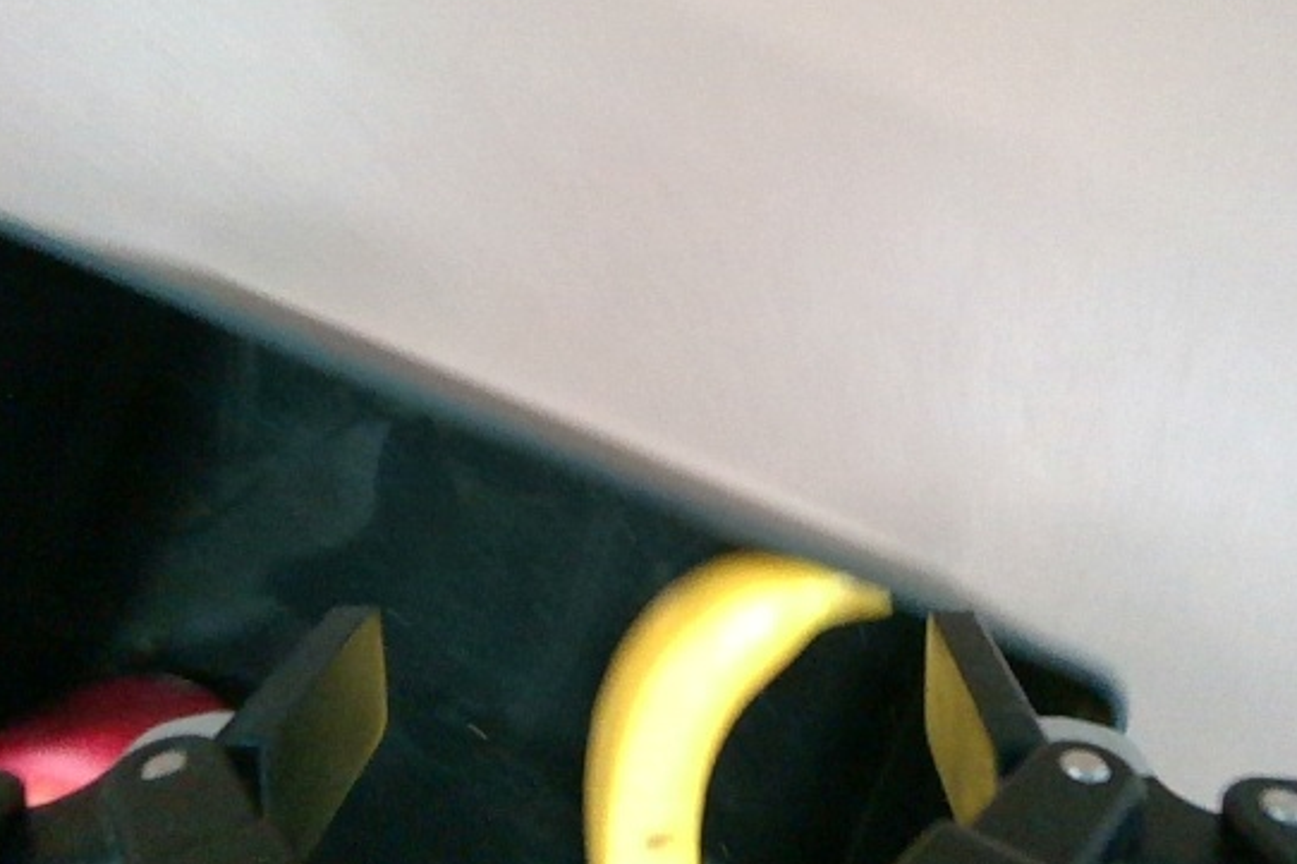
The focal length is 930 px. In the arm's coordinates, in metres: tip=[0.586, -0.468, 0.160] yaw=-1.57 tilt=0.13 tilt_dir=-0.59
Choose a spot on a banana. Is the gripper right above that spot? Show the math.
Banana: at (671, 712)
Where the gripper would land: (652, 505)
Offset right in the image ≈ 0.004 m
Offset up in the image ≈ -0.055 m
Image right, in the arm's axes = (cos(yaw), sin(yaw)) = (cos(-1.57), sin(-1.57)) = (0.001, -1.000)
Image up, in the arm's axes = (-sin(yaw), cos(yaw)) = (1.000, 0.001)
Move = offset right × image right + offset up × image up = 0.004 × (0.001, -1.000) + (-0.055) × (1.000, 0.001) = (-0.055, -0.004) m
Goal = tip + move = (0.586, -0.468) + (-0.055, -0.004) = (0.531, -0.472) m
Length of the move = √((-0.055)² + (-0.004)²) = 0.055 m
Lined up (within 0.02 m)? 0.055 ≥ 0.02, so no
